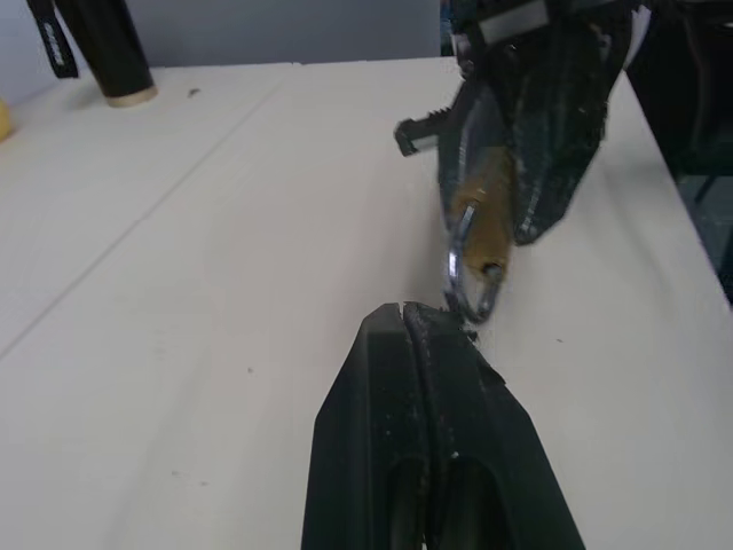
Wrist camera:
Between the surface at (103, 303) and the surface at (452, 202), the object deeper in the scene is the surface at (103, 303).
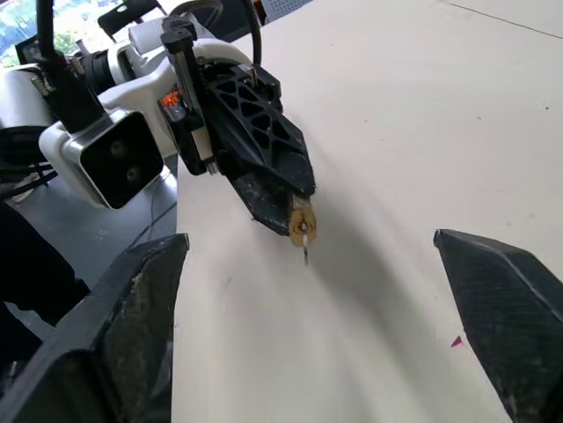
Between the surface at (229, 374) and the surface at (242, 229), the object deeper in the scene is the surface at (242, 229).
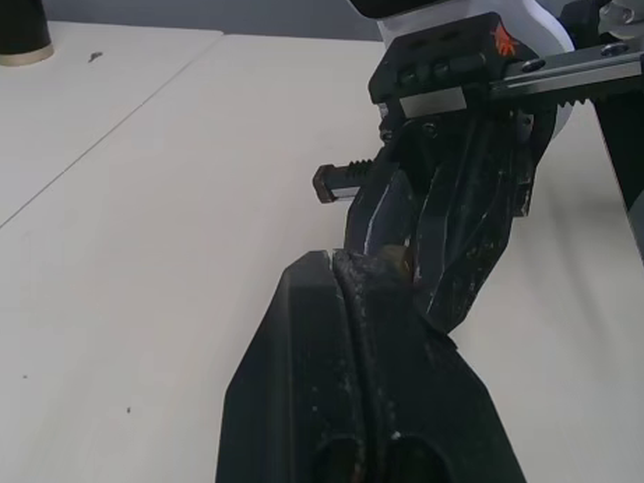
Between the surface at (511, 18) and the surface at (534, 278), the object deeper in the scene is the surface at (534, 278).
